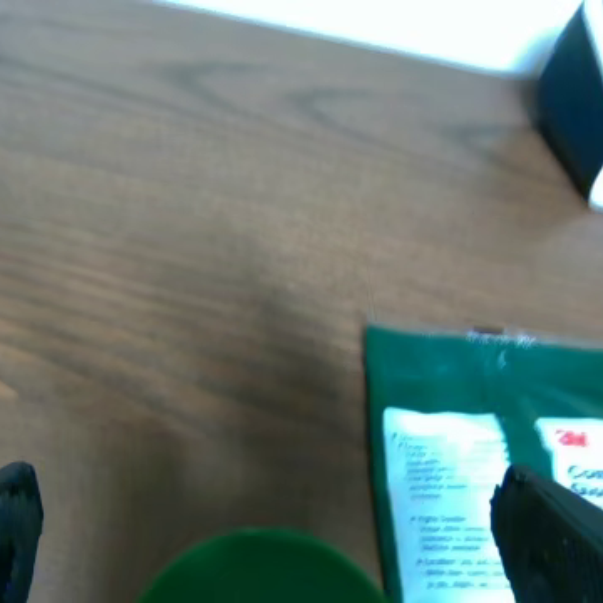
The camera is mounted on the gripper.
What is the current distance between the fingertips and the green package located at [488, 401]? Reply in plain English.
I estimate 18.2 cm.
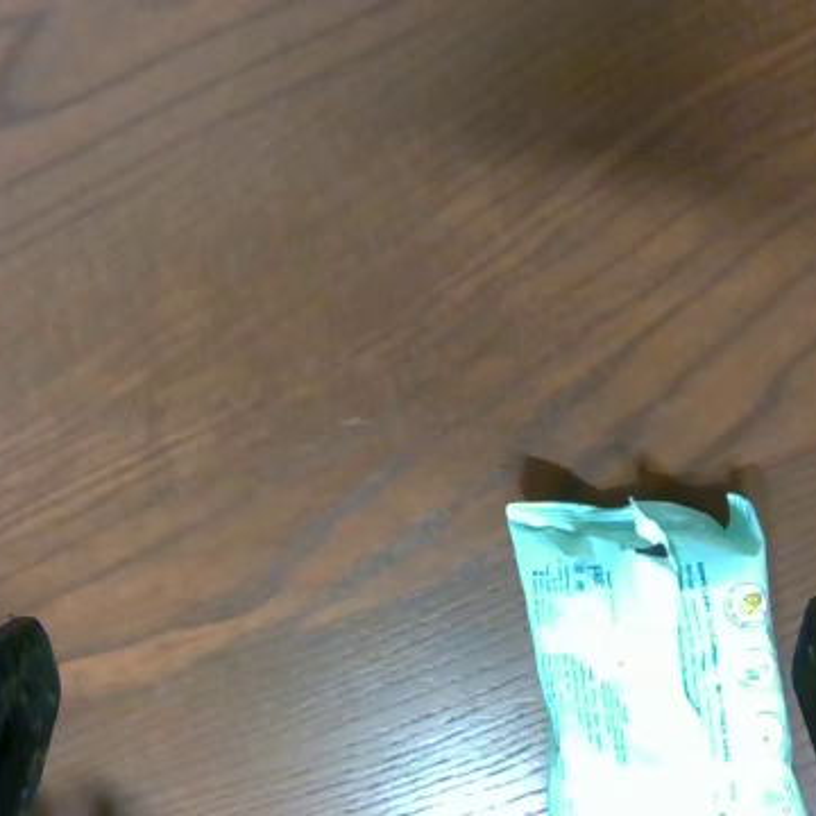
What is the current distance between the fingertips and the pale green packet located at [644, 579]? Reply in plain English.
I estimate 14.3 cm.
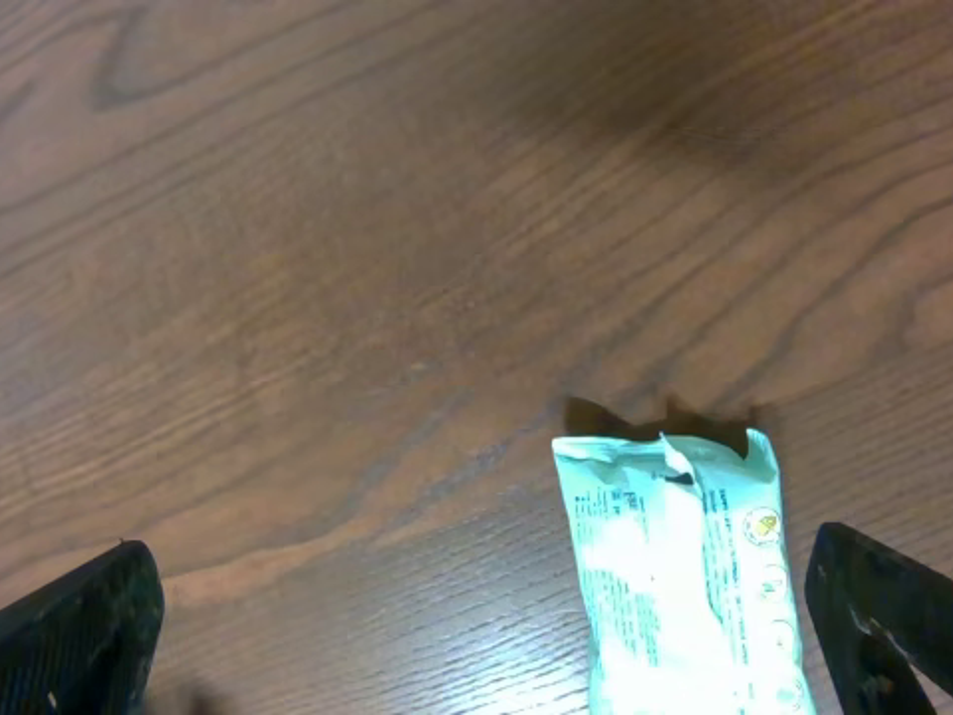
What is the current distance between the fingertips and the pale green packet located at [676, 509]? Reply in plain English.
I estimate 14.3 cm.
